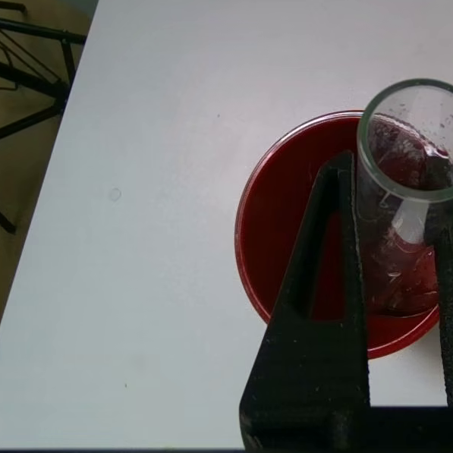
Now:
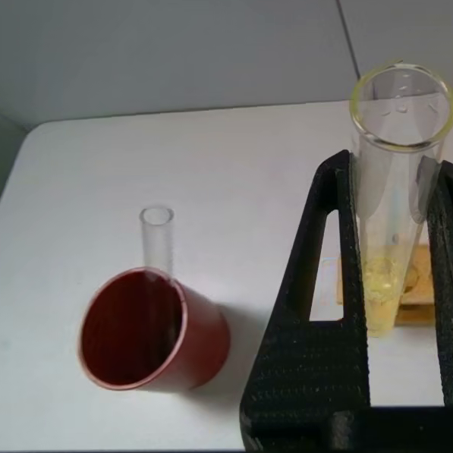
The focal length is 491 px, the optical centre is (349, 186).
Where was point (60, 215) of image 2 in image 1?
[189, 7]
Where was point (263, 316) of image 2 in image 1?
out of view
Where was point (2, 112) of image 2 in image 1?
out of view
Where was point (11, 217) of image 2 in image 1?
[120, 4]
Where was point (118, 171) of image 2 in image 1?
out of view
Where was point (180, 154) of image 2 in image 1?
out of view
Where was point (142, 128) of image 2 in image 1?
out of view
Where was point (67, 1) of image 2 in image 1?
out of view
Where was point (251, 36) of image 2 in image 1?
out of view
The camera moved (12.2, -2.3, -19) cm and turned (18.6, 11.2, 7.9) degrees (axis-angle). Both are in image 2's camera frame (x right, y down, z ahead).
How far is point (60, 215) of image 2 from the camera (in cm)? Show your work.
Same point in image 1: (189, 7)
Lens distortion: small
Without the rotation = (189, 7) rotated by (-18.6, -11.2, -7.9) degrees = (73, 196)
Disparity in y = 196 − 215 = -19 px
Pixels from centre = 196 − 186 = 10 px
Depth = (focal length × move down − pixels from centre × move ahead) ÷ disparity = (491 × (-2.3) − 10 × (-19)) ÷ (-19) = (-1129.3 − (-190)) ÷ (-19) = -939.3 ÷ (-19) = 49.4 cm
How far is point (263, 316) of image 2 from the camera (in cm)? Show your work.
Same point in image 1: out of view, so can't triangulate
Estimated depth ≈ 41.5 cm
